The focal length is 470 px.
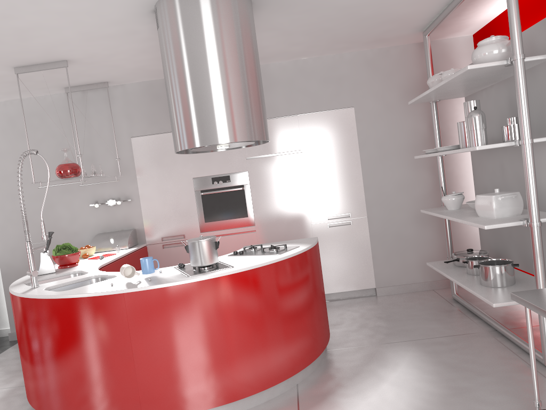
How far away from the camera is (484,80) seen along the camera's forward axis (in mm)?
3553

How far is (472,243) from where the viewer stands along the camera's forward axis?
16.5ft

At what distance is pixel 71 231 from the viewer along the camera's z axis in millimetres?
5148

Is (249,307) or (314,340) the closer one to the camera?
(249,307)

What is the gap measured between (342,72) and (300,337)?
116 inches

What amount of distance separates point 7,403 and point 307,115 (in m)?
3.68

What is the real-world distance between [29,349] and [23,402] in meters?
0.76

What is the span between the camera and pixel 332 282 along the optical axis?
5.10m

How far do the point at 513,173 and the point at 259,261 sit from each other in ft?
7.30

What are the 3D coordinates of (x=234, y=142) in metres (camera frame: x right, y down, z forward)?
(-0.24, -0.40, 3.02)

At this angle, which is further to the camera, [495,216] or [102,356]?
[495,216]

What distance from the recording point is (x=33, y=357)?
3015 millimetres

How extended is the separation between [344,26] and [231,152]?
175cm

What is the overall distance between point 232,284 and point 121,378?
0.84 m

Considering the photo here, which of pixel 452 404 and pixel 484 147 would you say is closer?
pixel 452 404

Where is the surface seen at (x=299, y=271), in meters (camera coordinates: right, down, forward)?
(0.19, 0.46, 3.25)

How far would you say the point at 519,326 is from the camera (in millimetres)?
3708

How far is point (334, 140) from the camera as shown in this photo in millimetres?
5007

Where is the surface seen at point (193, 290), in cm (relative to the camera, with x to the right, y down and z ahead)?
(-47, 50, 277)

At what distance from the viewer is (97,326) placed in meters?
2.75

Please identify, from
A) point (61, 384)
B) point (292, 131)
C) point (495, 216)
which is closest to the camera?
point (61, 384)

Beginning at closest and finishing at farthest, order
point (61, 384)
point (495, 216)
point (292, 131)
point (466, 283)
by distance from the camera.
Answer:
1. point (61, 384)
2. point (495, 216)
3. point (466, 283)
4. point (292, 131)

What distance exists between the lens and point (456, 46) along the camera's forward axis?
4.91m
